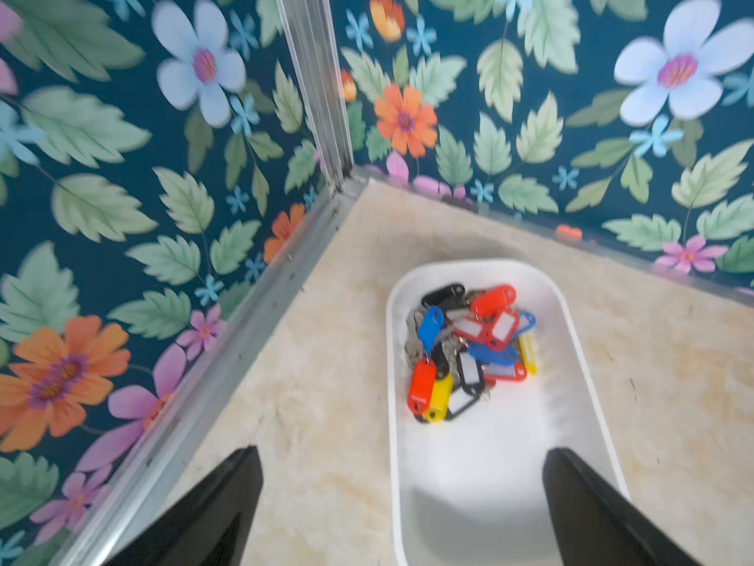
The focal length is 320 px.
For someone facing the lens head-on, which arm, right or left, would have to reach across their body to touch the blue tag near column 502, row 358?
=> right
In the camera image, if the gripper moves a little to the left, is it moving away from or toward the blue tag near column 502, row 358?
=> away from
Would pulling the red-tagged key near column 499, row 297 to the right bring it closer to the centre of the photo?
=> no
